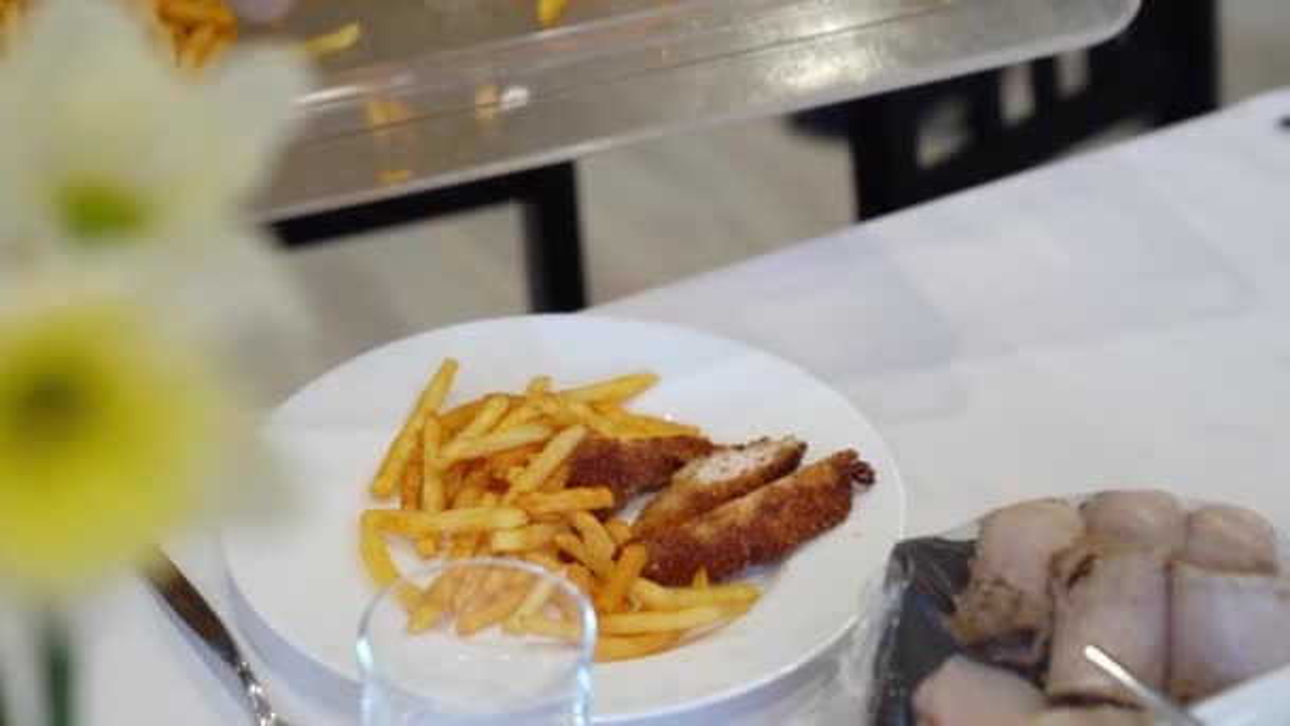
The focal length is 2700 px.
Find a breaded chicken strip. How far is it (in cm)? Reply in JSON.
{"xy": [758, 523], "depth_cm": 114.7}
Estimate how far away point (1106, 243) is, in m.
1.469
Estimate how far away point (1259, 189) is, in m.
1.508
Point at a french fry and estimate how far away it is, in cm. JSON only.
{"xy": [669, 620], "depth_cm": 109.4}
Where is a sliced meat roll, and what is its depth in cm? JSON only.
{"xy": [1108, 618], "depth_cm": 96.5}
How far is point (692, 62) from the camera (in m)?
1.401
